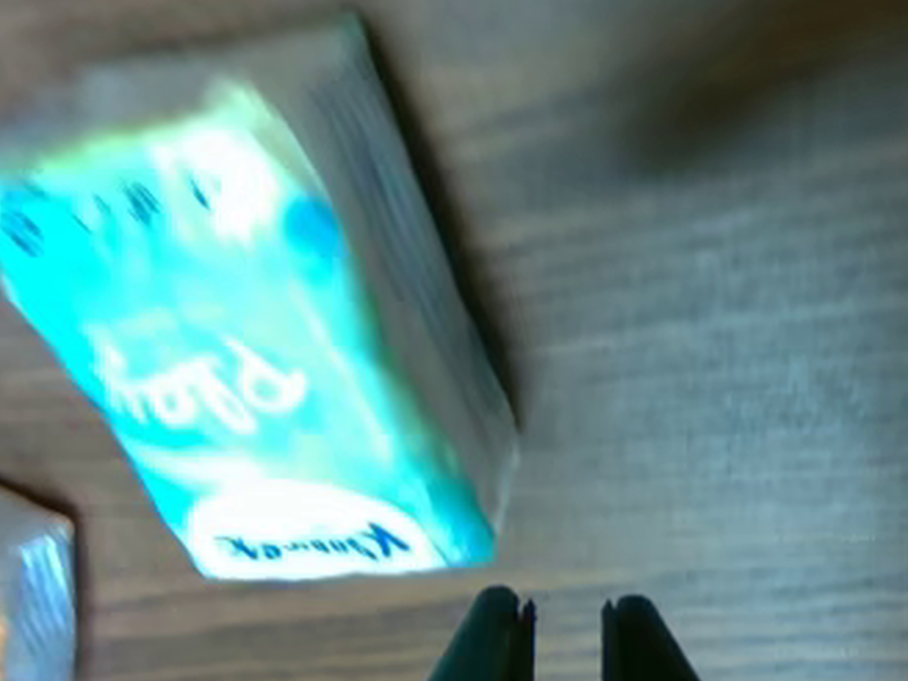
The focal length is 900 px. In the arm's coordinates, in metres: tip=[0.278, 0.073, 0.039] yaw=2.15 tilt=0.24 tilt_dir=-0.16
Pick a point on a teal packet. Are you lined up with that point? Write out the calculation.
Teal packet: pixel (195, 200)
Where the gripper would land: (645, 360)
Offset right in the image ~ -0.046 m
Offset up in the image ~ 0.037 m
Image right, in the arm's axes = (cos(yaw), sin(yaw)) = (cos(2.15), sin(2.15)) = (-0.547, 0.837)
Image up, in the arm's axes = (-sin(yaw), cos(yaw)) = (-0.837, -0.547)
Move = offset right * image right + offset up * image up = -0.046 * (-0.547, 0.837) + 0.037 * (-0.837, -0.547) = (-0.006, -0.059) m
Goal = tip + move = (0.278, 0.073) + (-0.006, -0.059) = (0.272, 0.014) m
Length of the move = sqrt((-0.006)**2 + (-0.059)**2) = 0.059 m
Lined up (within 0.02 m)? 0.059 >= 0.02, so no
